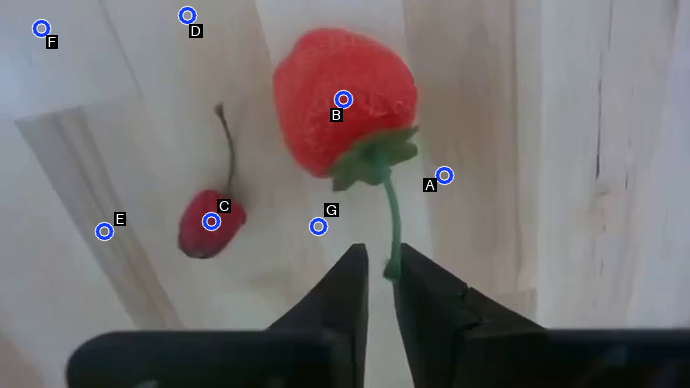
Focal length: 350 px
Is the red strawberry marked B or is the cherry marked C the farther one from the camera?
the cherry
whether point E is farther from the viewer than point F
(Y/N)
Y
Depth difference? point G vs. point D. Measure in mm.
30 millimetres
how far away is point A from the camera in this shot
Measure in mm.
127 millimetres
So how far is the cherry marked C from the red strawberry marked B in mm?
62 millimetres
